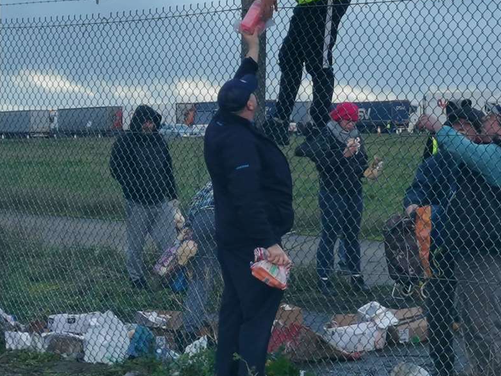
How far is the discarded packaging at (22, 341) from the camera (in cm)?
718.4
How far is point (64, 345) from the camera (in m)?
7.012
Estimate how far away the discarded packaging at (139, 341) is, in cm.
671.1
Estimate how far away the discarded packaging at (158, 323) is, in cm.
681.6
